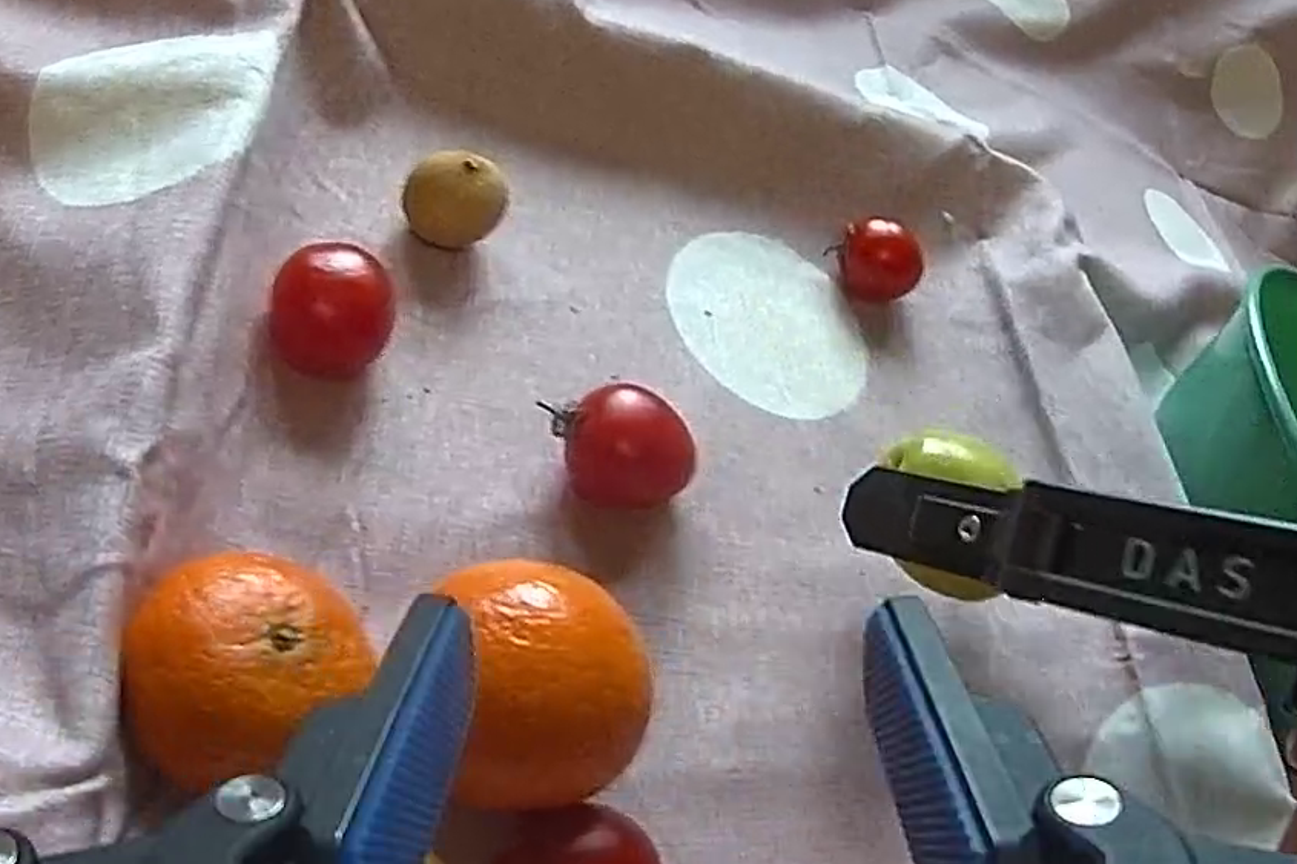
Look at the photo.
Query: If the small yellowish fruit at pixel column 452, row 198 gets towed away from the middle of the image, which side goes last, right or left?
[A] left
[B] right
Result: [B]
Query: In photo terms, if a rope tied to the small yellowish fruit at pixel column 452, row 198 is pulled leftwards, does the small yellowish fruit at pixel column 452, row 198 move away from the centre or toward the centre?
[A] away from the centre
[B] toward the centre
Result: [A]
